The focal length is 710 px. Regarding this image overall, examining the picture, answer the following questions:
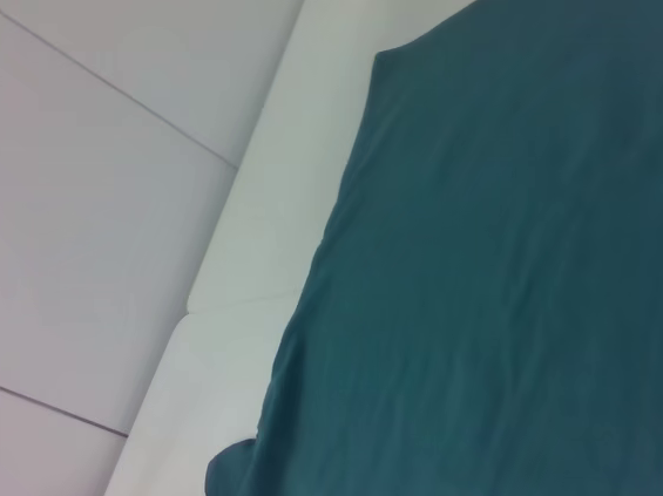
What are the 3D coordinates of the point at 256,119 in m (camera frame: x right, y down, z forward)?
(-0.110, -0.189, 1.051)

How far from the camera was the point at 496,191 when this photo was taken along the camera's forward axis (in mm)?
527

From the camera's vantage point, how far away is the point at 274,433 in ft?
1.898

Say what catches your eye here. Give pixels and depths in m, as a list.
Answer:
- pale tiled floor (69, 210): 0.865 m

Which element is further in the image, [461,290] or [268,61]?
[268,61]

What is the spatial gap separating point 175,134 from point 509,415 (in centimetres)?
68.4

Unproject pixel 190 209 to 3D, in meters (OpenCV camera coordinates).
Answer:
(-0.188, -0.052, 0.959)

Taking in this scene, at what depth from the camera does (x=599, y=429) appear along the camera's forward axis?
0.367 metres

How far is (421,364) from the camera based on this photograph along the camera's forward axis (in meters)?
0.497

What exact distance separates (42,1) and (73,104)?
0.435 feet

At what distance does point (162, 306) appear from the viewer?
0.907 m

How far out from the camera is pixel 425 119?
0.659 metres

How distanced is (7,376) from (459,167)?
546 millimetres

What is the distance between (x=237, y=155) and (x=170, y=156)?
10.1 centimetres

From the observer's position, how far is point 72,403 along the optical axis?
826 mm

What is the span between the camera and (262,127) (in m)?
1.006

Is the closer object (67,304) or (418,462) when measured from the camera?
(418,462)

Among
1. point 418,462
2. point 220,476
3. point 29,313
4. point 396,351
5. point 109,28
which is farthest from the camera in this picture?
point 109,28
